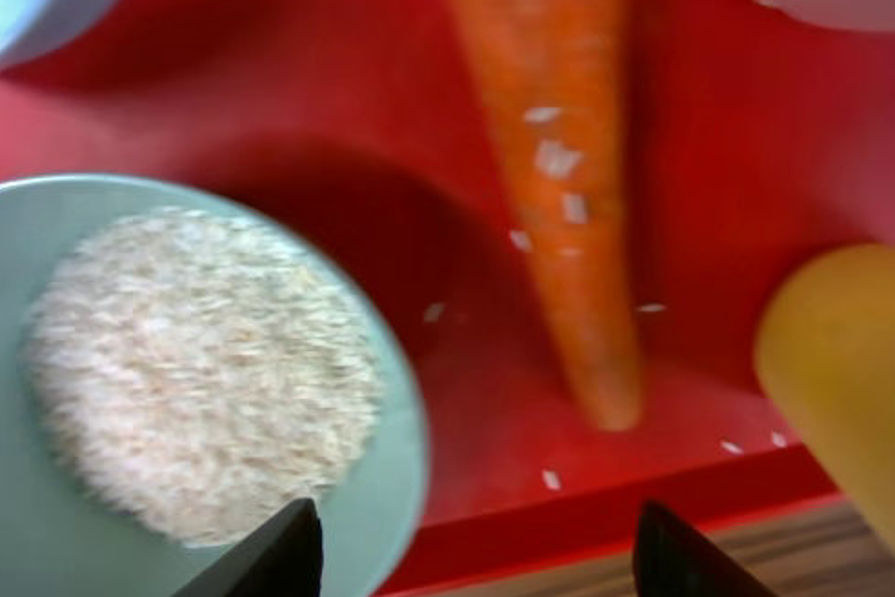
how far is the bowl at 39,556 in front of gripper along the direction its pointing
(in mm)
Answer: I'd say 35 millimetres.
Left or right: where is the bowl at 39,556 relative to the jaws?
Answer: Left, judging by the image.
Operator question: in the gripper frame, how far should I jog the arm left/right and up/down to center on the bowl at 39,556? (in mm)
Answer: Shift 111 millimetres to the left and 46 millimetres down.
